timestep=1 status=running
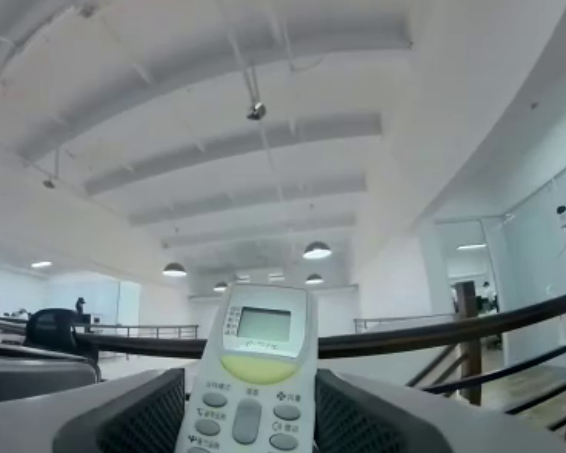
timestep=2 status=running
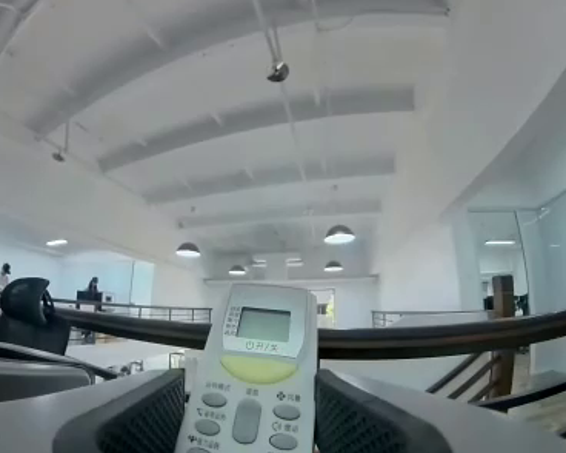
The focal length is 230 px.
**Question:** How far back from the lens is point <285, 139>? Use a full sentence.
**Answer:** Point <285, 139> is at a depth of 12.6 ft.

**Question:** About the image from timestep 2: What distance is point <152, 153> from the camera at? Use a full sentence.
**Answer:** The camera is separated from point <152, 153> by 12.0 ft.

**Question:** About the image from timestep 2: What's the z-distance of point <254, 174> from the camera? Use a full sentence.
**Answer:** In camera coordinates, point <254, 174> has a depth of 15.7 ft.

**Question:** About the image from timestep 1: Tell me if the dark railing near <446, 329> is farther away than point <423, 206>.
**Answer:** No.

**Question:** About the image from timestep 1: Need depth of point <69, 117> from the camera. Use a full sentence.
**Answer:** The estimated depth of point <69, 117> from the camera is 7.7 ft.

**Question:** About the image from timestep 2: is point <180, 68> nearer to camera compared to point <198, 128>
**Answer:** Yes.

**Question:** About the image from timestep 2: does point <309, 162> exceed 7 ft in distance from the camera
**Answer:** Yes.

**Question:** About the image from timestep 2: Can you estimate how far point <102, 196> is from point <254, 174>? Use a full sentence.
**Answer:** Going straight from point <254, 174> to point <102, 196> covers 11.2 ft.

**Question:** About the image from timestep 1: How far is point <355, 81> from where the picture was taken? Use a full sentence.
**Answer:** The depth of point <355, 81> is 9.2 ft.

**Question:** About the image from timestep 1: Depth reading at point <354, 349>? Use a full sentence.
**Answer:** Measured from the camera, point <354, 349> is 2.4 ft away.

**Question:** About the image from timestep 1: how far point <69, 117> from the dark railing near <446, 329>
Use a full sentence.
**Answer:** Between point <69, 117> and the dark railing near <446, 329>, the distance is 14.1 ft.

